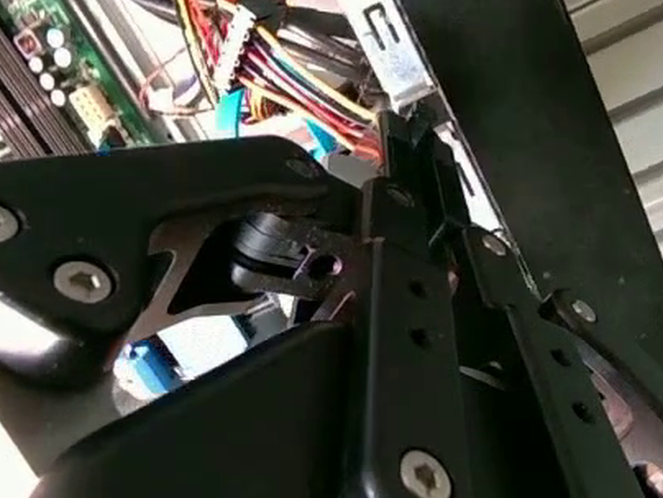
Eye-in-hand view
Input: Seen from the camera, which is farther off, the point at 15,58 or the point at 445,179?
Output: point at 15,58
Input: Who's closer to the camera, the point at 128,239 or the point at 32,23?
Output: point at 128,239
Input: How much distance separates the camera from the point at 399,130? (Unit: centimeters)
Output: 15.7
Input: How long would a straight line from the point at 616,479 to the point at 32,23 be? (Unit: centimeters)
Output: 32.9
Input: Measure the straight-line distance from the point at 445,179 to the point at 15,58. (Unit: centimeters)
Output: 26.7
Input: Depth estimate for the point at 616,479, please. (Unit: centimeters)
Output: 8.0
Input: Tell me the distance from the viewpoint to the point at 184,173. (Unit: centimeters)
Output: 9.9
